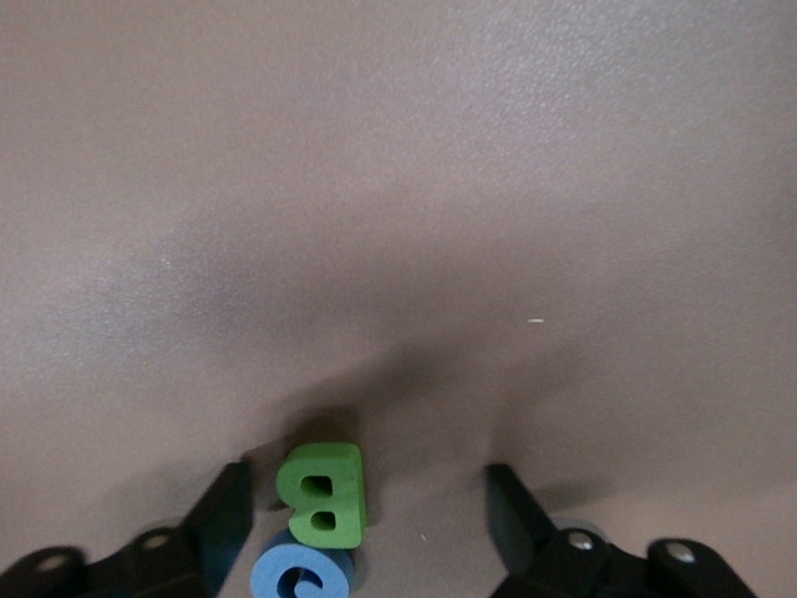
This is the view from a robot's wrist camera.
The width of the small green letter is 24 millimeters.
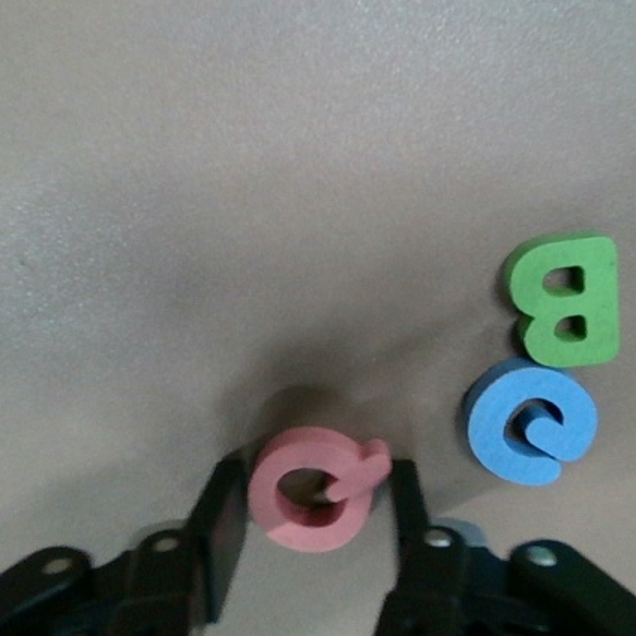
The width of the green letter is 24 millimeters.
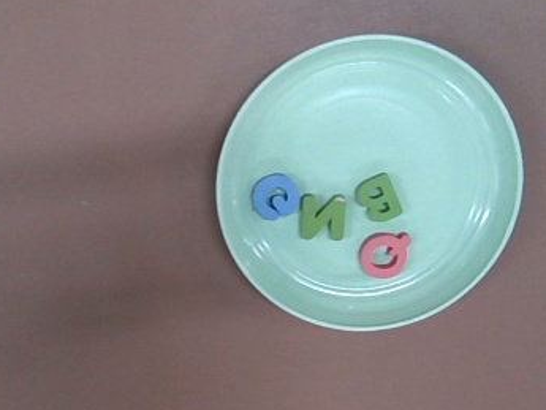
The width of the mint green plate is 197 millimeters.
